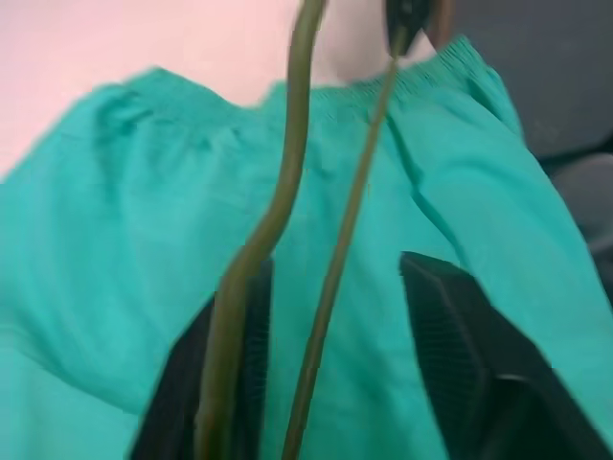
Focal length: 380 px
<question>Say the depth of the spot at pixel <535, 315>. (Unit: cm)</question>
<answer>15.7 cm</answer>
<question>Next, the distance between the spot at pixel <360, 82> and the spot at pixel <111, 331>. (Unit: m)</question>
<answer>0.196 m</answer>
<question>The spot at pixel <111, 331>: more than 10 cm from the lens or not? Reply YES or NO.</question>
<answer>YES</answer>
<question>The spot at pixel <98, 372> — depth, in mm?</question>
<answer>156 mm</answer>
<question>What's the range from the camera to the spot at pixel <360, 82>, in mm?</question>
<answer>237 mm</answer>
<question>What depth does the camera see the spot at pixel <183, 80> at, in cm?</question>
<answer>23.7 cm</answer>
